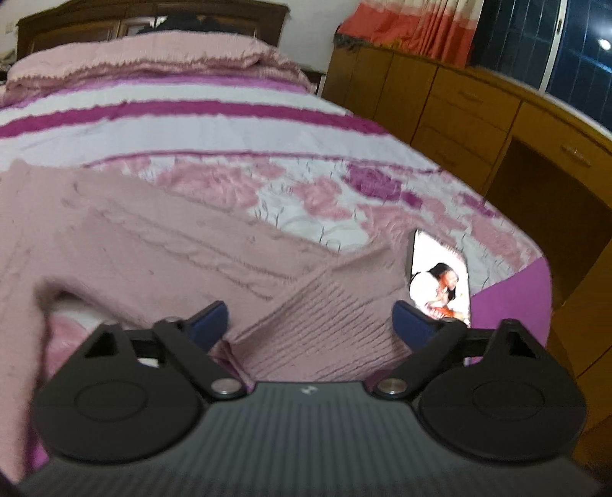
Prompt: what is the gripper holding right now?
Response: it doesn't look like it's holding anything.

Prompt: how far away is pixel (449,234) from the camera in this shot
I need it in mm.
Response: Pixel (449,234) sits about 315 mm away.

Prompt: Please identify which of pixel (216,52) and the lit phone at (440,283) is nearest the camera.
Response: The lit phone at (440,283), I think.

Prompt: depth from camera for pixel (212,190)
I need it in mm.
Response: About 270 mm from the camera.

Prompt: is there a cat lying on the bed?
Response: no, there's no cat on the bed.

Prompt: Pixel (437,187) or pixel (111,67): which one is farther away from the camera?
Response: Farther: pixel (111,67)

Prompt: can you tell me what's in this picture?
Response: a black gripper reaches toward a bed with a floral and striped cover and a rumpled pinkish blanket, with a lit phone near the edge and wooden drawers and a desk beside it.

